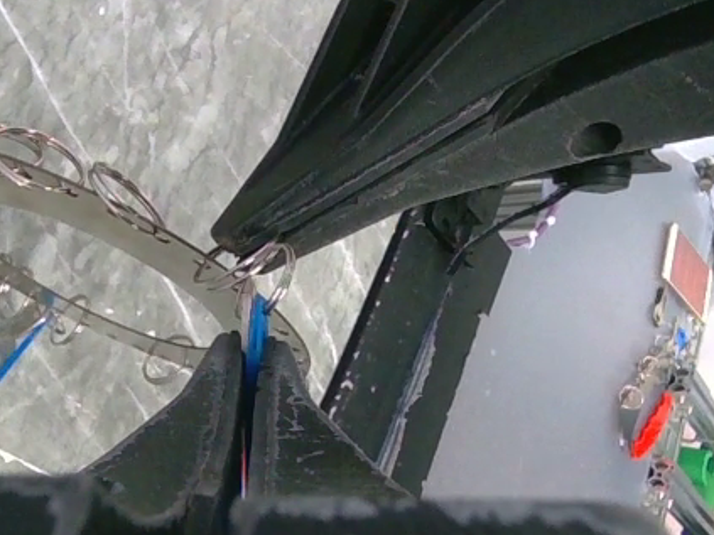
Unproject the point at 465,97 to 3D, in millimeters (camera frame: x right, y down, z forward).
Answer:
(20, -33, 143)

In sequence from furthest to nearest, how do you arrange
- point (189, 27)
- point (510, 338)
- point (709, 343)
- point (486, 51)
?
1. point (709, 343)
2. point (510, 338)
3. point (189, 27)
4. point (486, 51)

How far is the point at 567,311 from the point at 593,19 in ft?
2.02

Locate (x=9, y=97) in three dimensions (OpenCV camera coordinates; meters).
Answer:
(-0.163, -0.080, 0.327)

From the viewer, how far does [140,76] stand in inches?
14.97

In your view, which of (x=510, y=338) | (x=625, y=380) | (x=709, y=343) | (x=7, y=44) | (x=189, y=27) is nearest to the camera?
(x=7, y=44)

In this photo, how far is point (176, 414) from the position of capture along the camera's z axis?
0.10 metres

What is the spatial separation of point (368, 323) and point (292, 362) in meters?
0.39

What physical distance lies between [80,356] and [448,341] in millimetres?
302

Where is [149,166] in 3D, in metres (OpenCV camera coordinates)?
(-0.112, -0.054, 0.383)

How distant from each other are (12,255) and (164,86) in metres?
0.13

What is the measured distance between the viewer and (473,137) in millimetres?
148

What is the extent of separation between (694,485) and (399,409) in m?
0.56

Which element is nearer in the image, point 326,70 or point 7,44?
point 326,70

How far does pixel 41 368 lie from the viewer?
1.109ft

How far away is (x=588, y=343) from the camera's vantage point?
0.75 metres

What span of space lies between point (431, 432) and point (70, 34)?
0.37m

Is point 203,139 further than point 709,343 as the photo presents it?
No

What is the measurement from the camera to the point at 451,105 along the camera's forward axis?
0.474 ft

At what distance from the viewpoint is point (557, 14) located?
13.2 cm

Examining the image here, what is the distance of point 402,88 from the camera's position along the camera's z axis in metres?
0.15

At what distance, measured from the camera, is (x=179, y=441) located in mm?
89
